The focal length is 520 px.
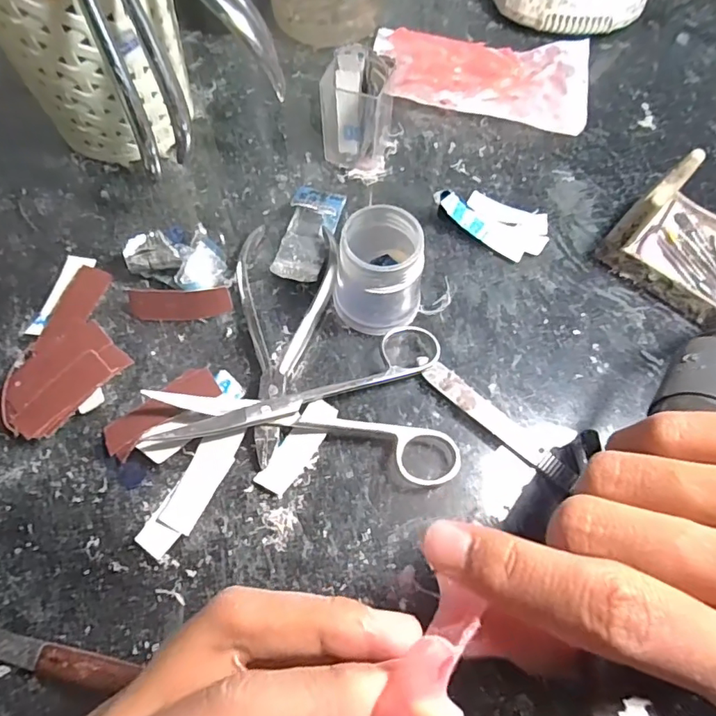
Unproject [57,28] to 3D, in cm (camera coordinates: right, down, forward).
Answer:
(-13.5, -14.8, 23.2)

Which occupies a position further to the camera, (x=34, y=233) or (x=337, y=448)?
(x=34, y=233)

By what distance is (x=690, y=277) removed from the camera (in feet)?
0.906

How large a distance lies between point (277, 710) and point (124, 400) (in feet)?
0.570

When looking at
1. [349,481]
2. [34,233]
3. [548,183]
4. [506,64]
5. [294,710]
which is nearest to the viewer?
[294,710]

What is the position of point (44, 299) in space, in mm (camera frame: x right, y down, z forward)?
(-162, -30, 267)

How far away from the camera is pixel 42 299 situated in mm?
267

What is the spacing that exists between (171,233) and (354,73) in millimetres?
132

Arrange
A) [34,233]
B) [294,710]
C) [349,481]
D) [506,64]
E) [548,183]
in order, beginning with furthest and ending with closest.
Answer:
[506,64], [548,183], [34,233], [349,481], [294,710]

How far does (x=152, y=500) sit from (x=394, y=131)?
0.254m

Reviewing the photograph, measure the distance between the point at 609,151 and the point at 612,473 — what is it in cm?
26.7

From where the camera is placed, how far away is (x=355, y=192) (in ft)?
0.998

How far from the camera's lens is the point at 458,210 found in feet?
0.946

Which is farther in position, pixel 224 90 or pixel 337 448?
pixel 224 90

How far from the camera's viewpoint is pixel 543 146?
0.326 metres

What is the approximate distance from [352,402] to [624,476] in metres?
0.136

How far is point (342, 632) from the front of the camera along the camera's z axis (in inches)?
4.67

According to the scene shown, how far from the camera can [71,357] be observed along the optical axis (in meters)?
0.242

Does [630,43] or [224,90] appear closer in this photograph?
[224,90]

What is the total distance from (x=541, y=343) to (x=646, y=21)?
29.5 cm

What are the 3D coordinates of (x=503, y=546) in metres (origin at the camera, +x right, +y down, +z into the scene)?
(0.032, 0.041, 0.114)

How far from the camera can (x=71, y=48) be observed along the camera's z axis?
24.1cm

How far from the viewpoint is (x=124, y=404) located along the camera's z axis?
0.799 ft
